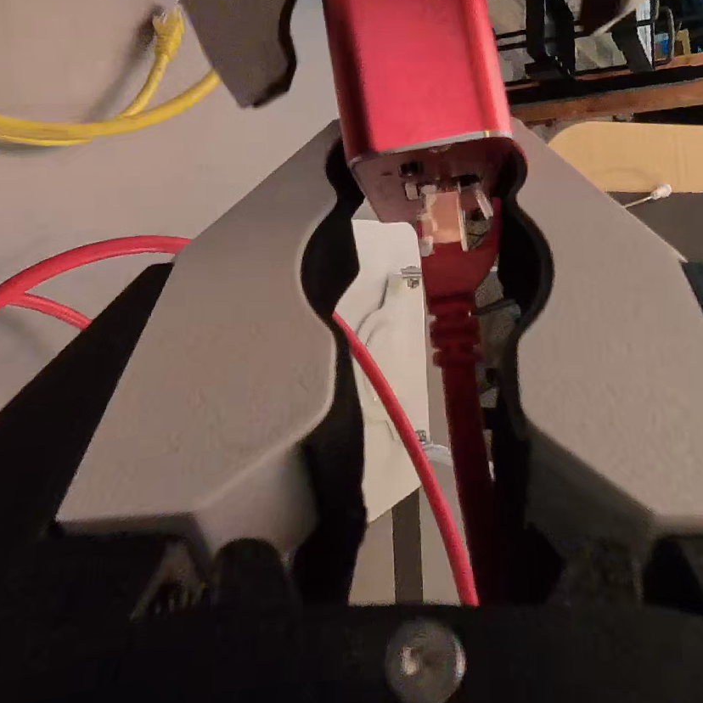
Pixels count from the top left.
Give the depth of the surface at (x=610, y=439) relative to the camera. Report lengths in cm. 7.1
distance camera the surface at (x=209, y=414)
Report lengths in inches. 3.1
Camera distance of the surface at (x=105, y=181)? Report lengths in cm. 33.9
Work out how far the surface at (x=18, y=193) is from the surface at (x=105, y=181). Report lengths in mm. 44
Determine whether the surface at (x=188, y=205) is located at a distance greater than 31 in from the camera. No.
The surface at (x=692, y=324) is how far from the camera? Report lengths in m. 0.081
